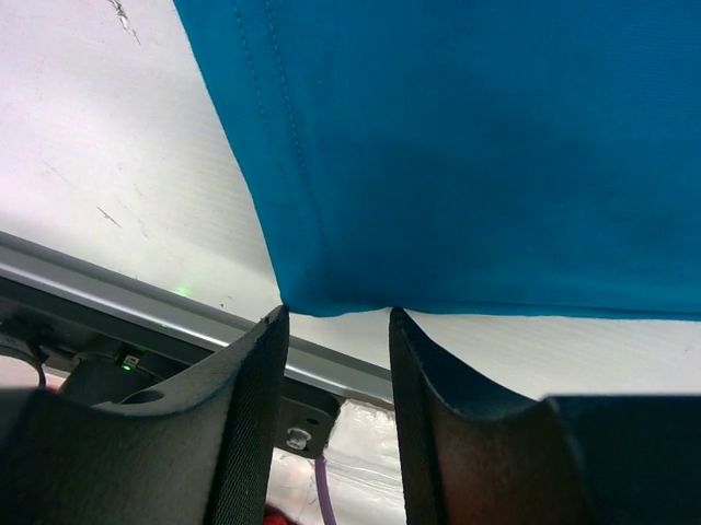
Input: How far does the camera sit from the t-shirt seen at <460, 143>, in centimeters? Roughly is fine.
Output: About 10 centimeters from the camera.
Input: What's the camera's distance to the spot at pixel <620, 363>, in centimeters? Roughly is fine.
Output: Around 14 centimeters.
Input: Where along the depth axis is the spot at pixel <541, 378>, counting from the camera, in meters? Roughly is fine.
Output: The camera is 0.15 meters from the spot at pixel <541, 378>.
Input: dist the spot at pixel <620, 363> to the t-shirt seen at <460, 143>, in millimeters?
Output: It's about 95 millimeters.
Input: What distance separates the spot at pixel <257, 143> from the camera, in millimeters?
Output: Looks like 115 millimeters.
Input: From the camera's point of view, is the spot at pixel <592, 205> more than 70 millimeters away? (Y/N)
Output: Y
